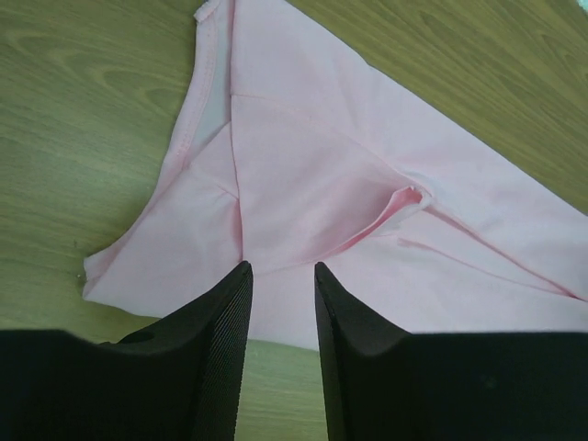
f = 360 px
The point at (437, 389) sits 3 centimeters from the camera.
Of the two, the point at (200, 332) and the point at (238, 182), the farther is the point at (238, 182).
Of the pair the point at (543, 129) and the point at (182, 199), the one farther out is the point at (543, 129).
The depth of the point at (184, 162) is 25 centimeters.
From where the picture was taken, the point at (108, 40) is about 22 centimeters away.
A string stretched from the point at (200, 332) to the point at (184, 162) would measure 19 centimeters.
